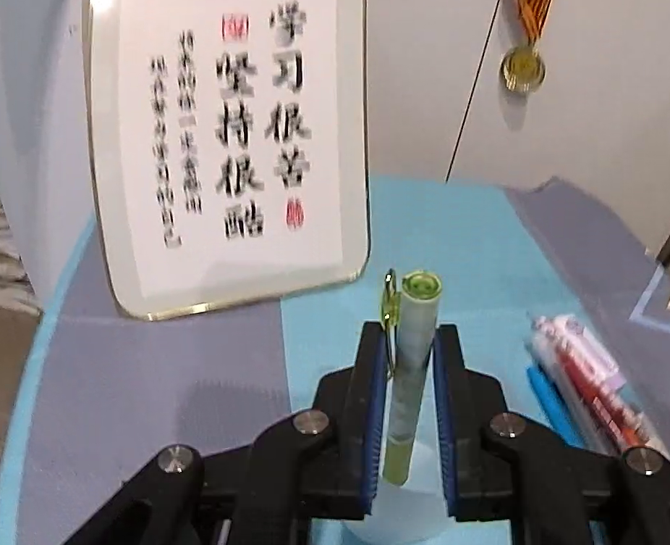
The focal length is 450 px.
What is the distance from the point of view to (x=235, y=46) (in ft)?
0.83

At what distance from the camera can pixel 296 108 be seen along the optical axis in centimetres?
28.0

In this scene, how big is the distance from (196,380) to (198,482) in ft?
0.66

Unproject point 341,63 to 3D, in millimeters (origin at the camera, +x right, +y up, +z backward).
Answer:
(0, 143, -282)

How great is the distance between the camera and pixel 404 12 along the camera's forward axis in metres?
0.49

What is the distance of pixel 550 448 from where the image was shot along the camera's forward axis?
0.07 m

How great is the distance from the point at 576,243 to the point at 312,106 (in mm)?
306

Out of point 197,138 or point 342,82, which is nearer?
point 197,138

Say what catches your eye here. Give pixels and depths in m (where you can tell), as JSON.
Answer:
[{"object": "gold-framed calligraphy sign", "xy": [229, 130], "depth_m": 0.269}, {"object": "translucent white cup", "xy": [405, 506]}, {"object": "gold clip", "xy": [391, 303]}, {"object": "blue-and-grey patterned table cover", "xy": [211, 354], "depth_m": 0.277}]

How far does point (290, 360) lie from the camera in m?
0.28

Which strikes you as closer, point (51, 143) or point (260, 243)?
point (260, 243)

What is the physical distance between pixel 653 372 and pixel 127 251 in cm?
40.4

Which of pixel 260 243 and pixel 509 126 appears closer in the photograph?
pixel 260 243

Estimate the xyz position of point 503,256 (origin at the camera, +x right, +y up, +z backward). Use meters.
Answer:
(0.153, 0.013, -0.384)

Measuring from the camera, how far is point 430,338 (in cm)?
11.3

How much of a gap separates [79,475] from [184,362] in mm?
102

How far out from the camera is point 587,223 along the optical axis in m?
0.45

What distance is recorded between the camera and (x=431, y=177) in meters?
0.66
